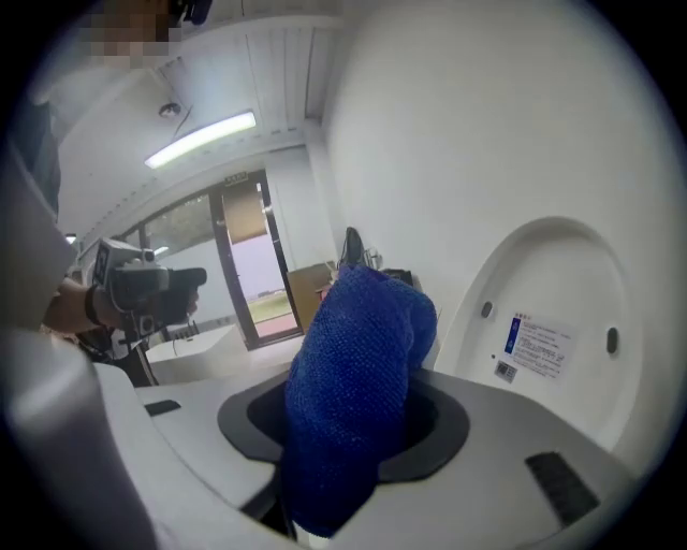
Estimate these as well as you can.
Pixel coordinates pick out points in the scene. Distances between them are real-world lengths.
- Q: distance between the point at (224, 346) and the point at (263, 201)? Roughly is fine.
- They're about 1.9 m apart.
- Where along the depth axis is the point at (353, 177), counting from the camera? Roughly is fine.
- That's 1.3 m.
- How far away does the point at (257, 261) sit from the point where this was shot? Roughly is fine.
- I'd say 2.1 m.
- What's the camera's distance to the point at (463, 268)? Roughly is fine.
- Maybe 0.6 m.
